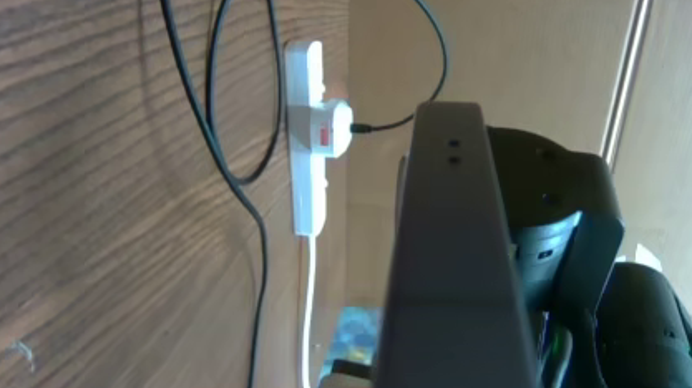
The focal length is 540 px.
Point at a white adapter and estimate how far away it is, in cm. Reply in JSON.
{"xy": [316, 118], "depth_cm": 53.0}
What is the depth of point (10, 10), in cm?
18.6
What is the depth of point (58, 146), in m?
0.215
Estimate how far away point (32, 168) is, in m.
0.201
